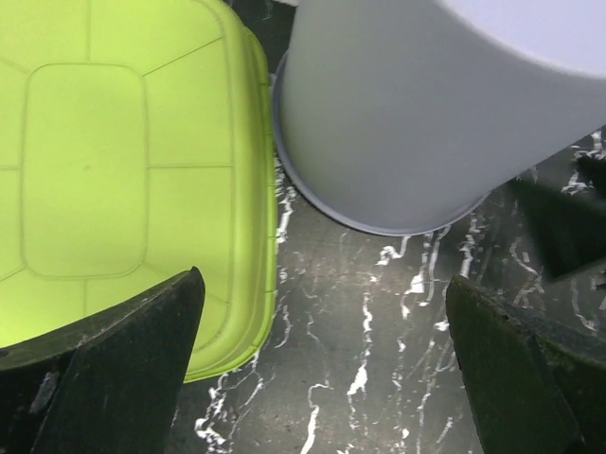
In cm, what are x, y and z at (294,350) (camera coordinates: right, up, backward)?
(-0.7, -11.7, -38.7)

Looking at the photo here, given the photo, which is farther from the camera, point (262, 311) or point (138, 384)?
point (262, 311)

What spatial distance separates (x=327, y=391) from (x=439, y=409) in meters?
0.114

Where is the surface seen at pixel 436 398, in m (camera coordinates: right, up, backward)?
(0.132, -0.169, -0.392)

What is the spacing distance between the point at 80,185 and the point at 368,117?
8.64 inches

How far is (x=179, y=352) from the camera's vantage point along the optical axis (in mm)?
130

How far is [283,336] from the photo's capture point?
0.388m

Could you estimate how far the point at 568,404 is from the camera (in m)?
0.070

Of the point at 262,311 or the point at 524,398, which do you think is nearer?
the point at 524,398

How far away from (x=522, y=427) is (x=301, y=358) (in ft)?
1.030

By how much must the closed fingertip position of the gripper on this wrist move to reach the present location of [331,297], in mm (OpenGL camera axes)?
(21, -48, -246)

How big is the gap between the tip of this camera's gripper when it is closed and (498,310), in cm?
6.4

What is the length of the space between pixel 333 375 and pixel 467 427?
14.5 cm

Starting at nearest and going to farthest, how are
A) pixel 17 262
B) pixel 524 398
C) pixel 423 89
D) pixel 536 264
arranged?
pixel 524 398
pixel 423 89
pixel 17 262
pixel 536 264

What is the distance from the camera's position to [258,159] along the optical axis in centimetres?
34.2

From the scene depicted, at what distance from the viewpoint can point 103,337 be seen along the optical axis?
89mm

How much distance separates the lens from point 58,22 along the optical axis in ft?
1.069

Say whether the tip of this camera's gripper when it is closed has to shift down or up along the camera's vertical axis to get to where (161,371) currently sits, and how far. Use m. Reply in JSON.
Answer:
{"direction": "down", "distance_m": 0.020}

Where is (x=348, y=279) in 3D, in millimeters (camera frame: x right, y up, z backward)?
(45, -51, -399)

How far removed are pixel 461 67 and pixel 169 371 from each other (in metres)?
0.150

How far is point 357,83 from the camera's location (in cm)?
21.1

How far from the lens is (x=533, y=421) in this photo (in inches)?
3.24

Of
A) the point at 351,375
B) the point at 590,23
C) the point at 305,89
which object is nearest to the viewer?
the point at 590,23

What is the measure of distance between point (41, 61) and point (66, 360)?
0.327 meters

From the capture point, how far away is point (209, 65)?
0.328 m

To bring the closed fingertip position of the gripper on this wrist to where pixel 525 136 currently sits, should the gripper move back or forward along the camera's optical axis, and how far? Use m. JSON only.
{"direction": "forward", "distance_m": 0.041}
